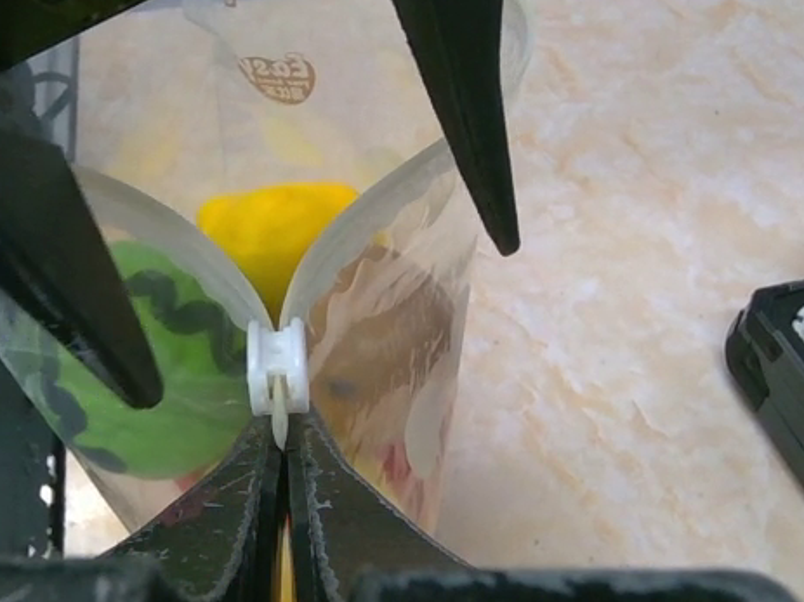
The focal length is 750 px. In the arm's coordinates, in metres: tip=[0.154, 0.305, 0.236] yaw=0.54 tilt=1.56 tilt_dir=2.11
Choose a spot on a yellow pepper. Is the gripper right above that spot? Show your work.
Yellow pepper: pixel (263, 222)
Going straight down, the gripper lands at: (287, 419)
Error right in the image ≈ -0.012 m
Error up in the image ≈ 0.107 m
Image right, in the arm's axes = (cos(yaw), sin(yaw)) = (cos(0.54), sin(0.54)) = (0.858, 0.514)
Image up, in the arm's axes = (-sin(yaw), cos(yaw)) = (-0.514, 0.858)
Move = error right · image right + error up · image up = -0.012 · (0.858, 0.514) + 0.107 · (-0.514, 0.858) = (-0.065, 0.086) m
Target = tip + move = (0.154, 0.305) + (-0.065, 0.086) = (0.089, 0.391) m
Length of the move = √((-0.065)² + 0.086²) = 0.108 m
Lined up (within 0.02 m)? 0.108 ≥ 0.02, so no
